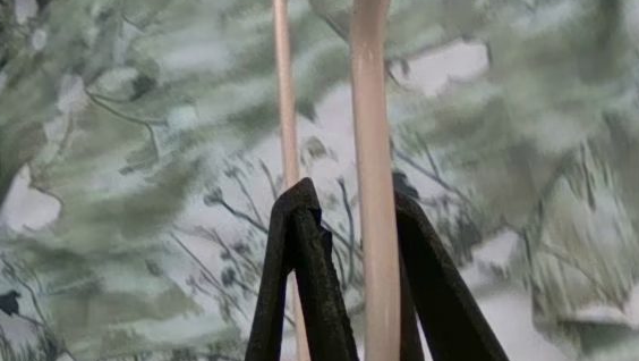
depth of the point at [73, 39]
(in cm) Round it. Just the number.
40
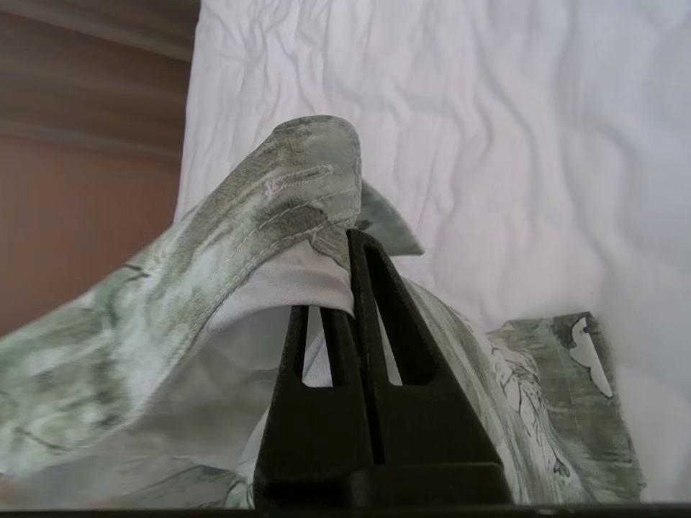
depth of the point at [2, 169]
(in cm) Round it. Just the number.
133
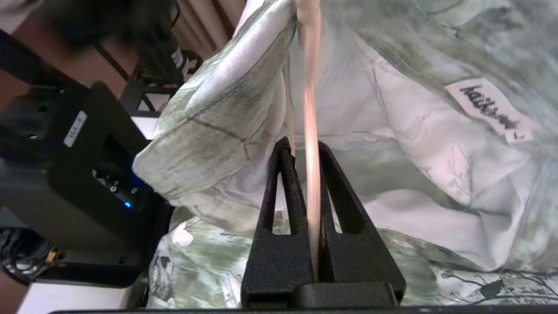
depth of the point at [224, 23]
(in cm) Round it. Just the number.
145
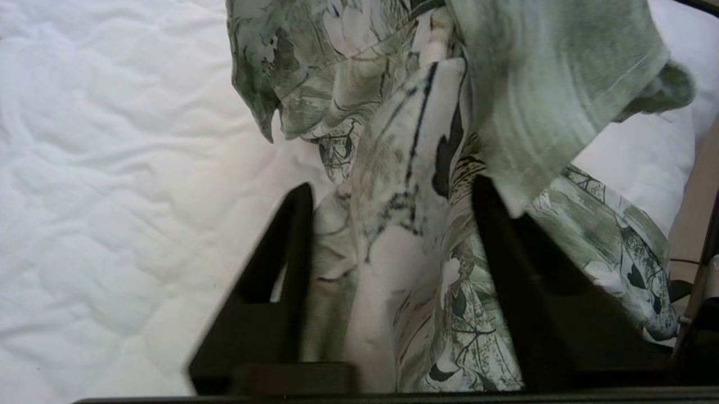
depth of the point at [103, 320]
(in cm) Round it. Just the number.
37
